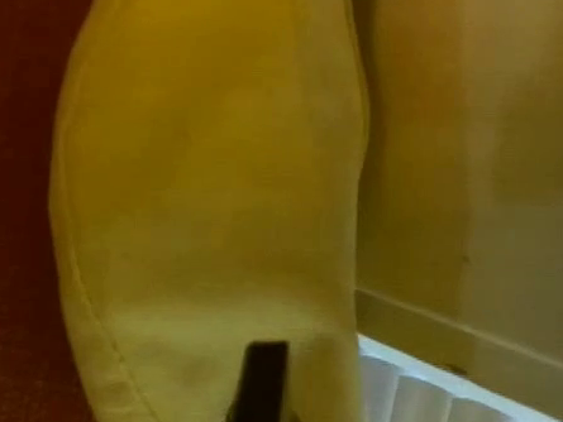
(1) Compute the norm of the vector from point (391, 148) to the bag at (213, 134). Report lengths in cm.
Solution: 6.2 centimeters
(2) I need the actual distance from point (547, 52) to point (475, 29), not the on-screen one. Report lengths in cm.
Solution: 2.3 centimeters
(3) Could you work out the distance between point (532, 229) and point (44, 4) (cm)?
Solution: 12.5 centimeters
